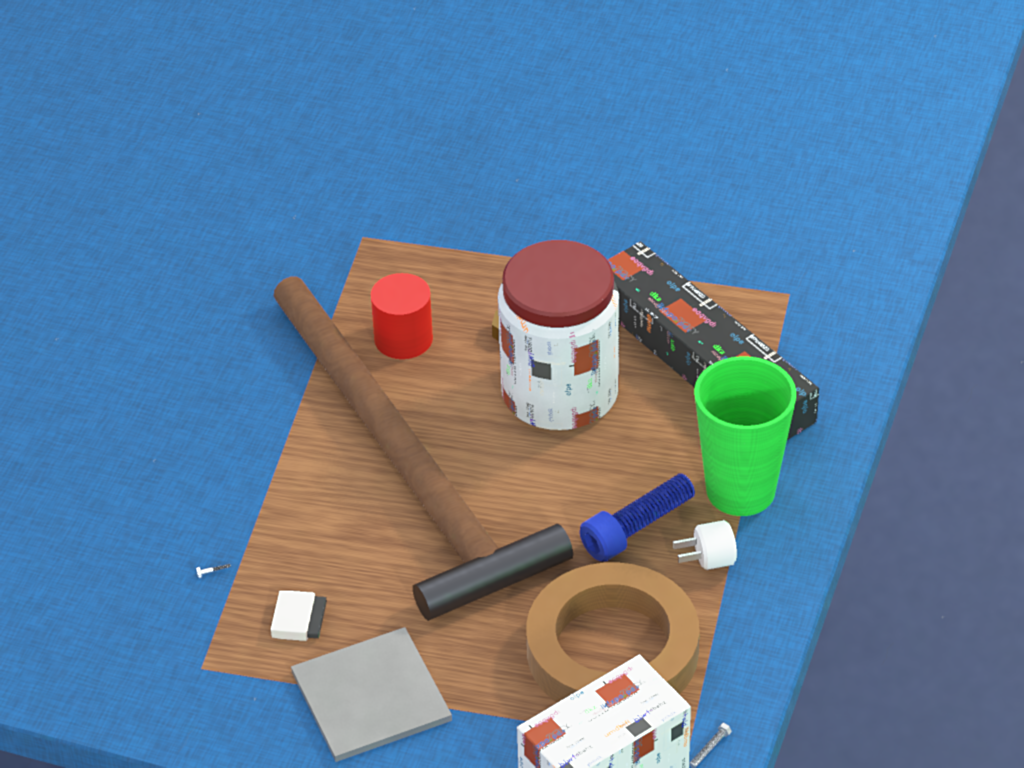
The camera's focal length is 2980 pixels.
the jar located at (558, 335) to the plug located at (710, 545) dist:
0.18 metres
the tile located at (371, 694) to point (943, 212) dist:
0.63 metres
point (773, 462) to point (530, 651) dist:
0.22 metres
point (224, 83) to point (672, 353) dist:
0.48 metres
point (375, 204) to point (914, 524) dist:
0.90 metres
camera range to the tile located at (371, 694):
1.96 metres
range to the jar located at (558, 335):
2.06 metres
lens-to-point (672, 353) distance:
2.16 metres
